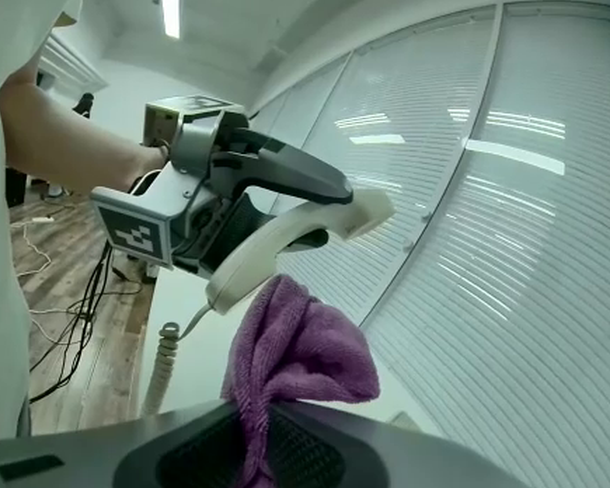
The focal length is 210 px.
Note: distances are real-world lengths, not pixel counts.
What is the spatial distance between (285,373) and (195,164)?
143mm

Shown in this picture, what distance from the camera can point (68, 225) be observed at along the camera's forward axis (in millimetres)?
1494

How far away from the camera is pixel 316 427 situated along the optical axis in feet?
0.207

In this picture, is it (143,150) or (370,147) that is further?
(370,147)

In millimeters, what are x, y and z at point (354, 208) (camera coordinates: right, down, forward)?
(44, -32, 197)

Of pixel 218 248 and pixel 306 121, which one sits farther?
pixel 306 121

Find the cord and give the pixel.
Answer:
(163, 355)

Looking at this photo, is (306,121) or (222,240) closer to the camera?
(222,240)

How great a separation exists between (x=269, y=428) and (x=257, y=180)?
161 mm

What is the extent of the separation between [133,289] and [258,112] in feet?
11.927

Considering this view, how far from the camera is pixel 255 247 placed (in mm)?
138

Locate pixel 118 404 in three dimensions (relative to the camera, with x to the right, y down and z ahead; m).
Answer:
(-0.731, 0.633, 0.478)

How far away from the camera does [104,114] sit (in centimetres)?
233.6

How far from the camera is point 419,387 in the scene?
0.484m

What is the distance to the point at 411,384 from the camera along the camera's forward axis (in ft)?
1.651

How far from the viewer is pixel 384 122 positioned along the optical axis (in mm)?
975

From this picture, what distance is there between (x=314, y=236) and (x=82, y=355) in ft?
3.921

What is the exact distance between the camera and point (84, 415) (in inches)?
13.63
